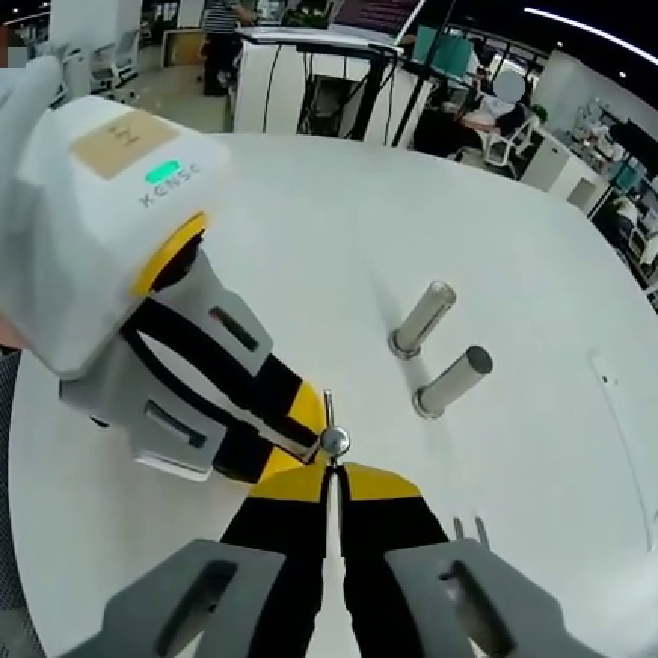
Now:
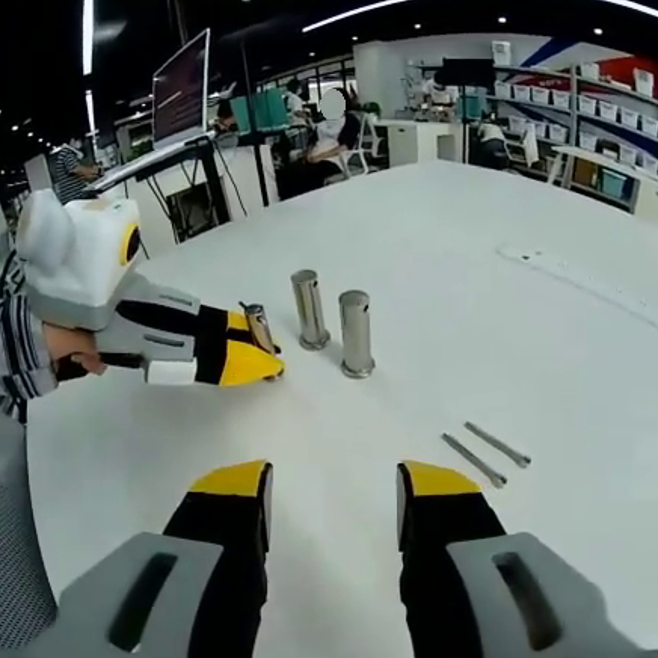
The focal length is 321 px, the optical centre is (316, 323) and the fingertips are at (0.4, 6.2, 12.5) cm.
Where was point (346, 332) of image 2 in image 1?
[448, 375]
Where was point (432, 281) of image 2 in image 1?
[528, 350]
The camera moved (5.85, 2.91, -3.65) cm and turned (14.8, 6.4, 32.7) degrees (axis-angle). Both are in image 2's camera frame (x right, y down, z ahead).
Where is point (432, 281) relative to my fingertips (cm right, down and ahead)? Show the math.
Match in image 1: (528, 350)
Lens distortion: too large to triangulate
Estimated depth ≈ 32.9 cm
Right of the camera ≈ 12.5 cm
Down from the camera ≈ -4.6 cm
From the fingertips = (right, down, depth) - fingertips = (12.5, -4.6, 32.9) - (0.4, 6.2, 12.5) = (12.1, -10.8, 20.4) cm
If I closed now, would that point be between the fingertips? no
